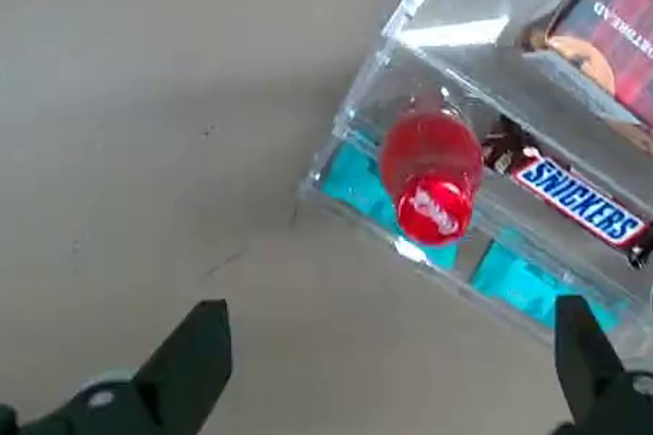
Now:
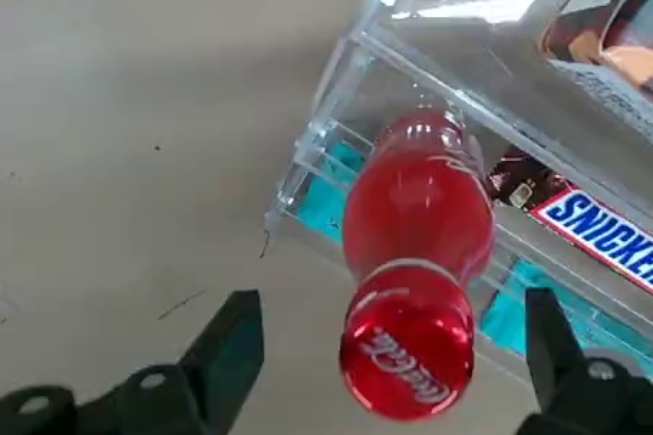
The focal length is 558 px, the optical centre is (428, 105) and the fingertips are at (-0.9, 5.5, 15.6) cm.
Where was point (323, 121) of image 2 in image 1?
[354, 104]
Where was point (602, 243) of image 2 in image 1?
[564, 199]
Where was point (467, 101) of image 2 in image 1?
[465, 82]
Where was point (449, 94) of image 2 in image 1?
[453, 76]
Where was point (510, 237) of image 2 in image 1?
[494, 208]
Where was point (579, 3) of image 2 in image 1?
[537, 14]
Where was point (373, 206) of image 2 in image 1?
[405, 142]
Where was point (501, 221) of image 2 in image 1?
[487, 194]
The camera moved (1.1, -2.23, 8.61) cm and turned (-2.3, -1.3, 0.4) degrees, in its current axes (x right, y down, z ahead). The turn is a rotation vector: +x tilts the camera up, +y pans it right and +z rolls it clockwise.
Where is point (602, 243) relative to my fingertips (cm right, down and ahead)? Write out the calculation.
Match in image 1: (564, 199)
Lens distortion: small
With the camera's turn undone = (564, 199) rotated by (2.3, 1.3, -0.4) degrees = (577, 176)
Shift in y = 176 - 243 = -67 px
Pixels from centre = 176 - 105 = 71 px
Depth = (focal length · move down - pixels from centre · move ahead) / shift = (558 · (-2.23) - 71 · 8.61) / (-67) = (-1244.34 - 611.31) / (-67) = -1855.65 / (-67) = 27.7 cm
Right of the camera = (x - centre x) · depth / focal length = (602 - 428) · 27.7 / 558 = 8.6 cm
Down from the camera = (y - centre y) · depth / focal length = (243 - 105) · 27.7 / 558 = 6.9 cm
From the fingertips = (right, down, depth) - fingertips = (8.6, 6.9, 27.7) - (-0.9, 5.5, 15.6) = (9.5, 1.4, 12.1) cm
Between the fingers? no
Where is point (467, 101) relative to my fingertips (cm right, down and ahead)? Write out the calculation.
Match in image 1: (465, 82)
Lens distortion: small
With the camera's turn undone = (465, 82) rotated by (2.3, 1.3, -0.4) degrees = (478, 59)
Shift in y = 59 - 101 = -42 px
Pixels from centre = 59 - 105 = -46 px
Depth = (focal length · move down - pixels from centre · move ahead) / shift = (558 · (-2.23) - (-46) · 8.61) / (-42) = (-1244.34 - (-396.06)) / (-42) = -848.28 / (-42) = 20.2 cm
Right of the camera = (x - centre x) · depth / focal length = (467 - 428) · 20.2 / 558 = 1.4 cm
Down from the camera = (y - centre y) · depth / focal length = (101 - 105) · 20.2 / 558 = -0.1 cm
From the fingertips = (right, down, depth) - fingertips = (1.4, -0.1, 20.2) - (-0.9, 5.5, 15.6) = (2.3, -5.6, 4.6) cm
Between the fingers? no
